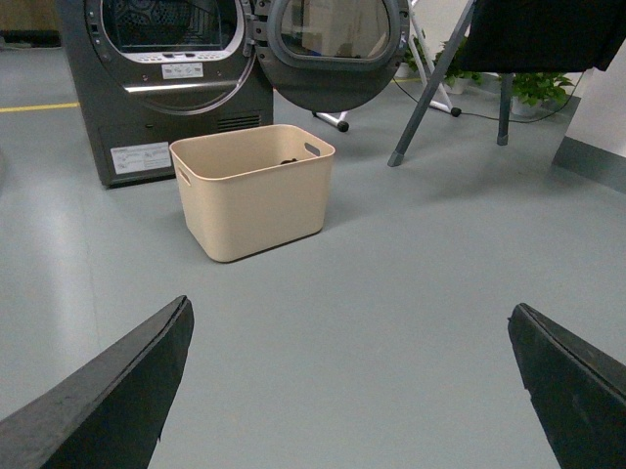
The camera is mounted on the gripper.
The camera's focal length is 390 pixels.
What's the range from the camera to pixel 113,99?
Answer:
About 111.3 centimetres from the camera.
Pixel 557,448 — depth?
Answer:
That's 8.4 centimetres.
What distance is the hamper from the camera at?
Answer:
Roughly 90.5 centimetres from the viewpoint.
